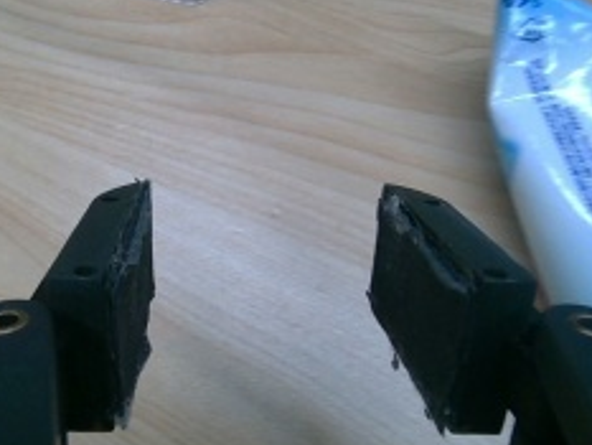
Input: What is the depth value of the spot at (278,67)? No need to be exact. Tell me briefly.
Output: In camera coordinates, the spot at (278,67) has a depth of 21 cm.
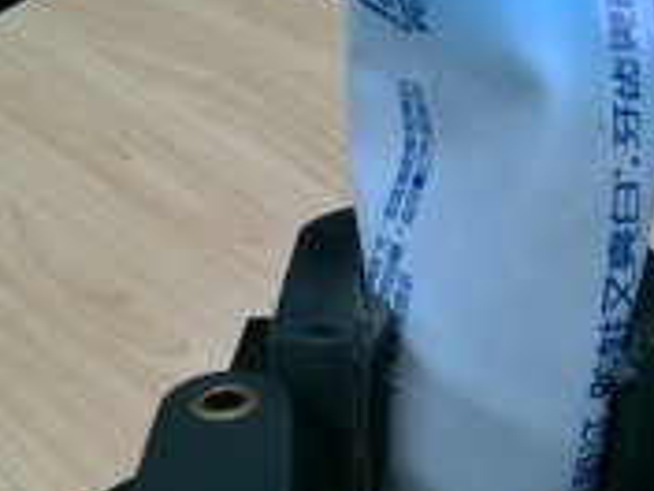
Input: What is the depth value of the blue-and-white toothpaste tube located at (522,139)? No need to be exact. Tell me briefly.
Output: In camera coordinates, the blue-and-white toothpaste tube located at (522,139) has a depth of 7 cm.
